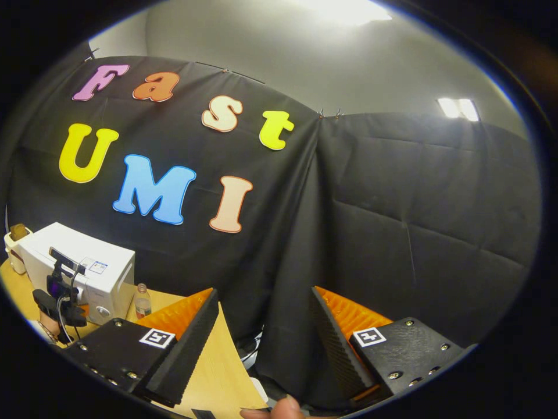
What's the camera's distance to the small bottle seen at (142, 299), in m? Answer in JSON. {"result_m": 0.389}
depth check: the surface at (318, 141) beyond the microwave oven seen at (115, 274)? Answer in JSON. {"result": true}
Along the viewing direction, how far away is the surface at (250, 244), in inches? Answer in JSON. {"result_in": 37.2}
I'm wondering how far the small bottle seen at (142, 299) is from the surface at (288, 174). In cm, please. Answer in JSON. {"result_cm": 94.3}
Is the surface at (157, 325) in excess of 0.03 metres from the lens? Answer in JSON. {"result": true}
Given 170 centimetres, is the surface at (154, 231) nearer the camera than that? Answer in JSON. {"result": true}
